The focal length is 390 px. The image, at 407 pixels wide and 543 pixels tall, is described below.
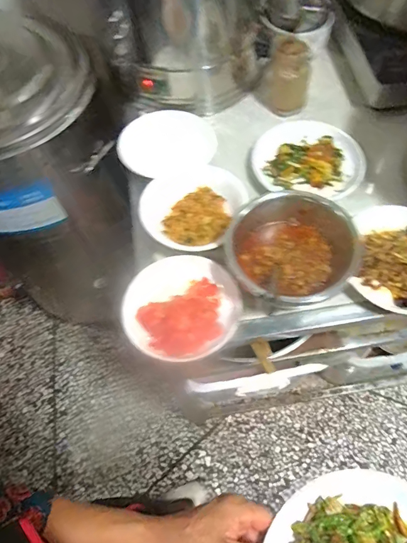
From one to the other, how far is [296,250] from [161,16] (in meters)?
0.49

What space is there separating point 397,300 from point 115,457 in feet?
3.13

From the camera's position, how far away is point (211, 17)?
771mm

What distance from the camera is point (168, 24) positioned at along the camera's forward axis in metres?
0.77

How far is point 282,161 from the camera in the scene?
2.361 feet

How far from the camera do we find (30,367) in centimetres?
133.0

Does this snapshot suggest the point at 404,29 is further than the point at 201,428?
No

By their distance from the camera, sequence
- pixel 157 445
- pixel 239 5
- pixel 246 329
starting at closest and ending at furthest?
pixel 246 329
pixel 239 5
pixel 157 445

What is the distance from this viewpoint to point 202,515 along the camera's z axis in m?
0.33

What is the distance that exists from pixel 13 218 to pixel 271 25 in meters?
0.63

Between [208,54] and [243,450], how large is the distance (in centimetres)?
105.0

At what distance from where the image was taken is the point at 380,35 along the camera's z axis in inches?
31.12

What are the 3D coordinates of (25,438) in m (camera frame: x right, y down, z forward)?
(-0.527, 0.509, 1.208)

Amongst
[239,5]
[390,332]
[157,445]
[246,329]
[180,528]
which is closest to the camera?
[180,528]

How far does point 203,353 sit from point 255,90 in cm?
56.9

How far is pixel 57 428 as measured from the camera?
1.23 m

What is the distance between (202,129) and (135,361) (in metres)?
0.83

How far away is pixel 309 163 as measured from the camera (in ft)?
2.36

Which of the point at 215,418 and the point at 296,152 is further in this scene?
the point at 215,418

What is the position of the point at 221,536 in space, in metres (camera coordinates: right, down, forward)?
(0.017, 0.231, 0.323)

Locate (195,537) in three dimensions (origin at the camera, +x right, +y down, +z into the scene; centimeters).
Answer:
(-0.6, 22.3, 31.3)

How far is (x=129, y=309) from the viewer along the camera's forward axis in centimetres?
59.9

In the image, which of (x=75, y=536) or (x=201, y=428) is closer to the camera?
(x=75, y=536)
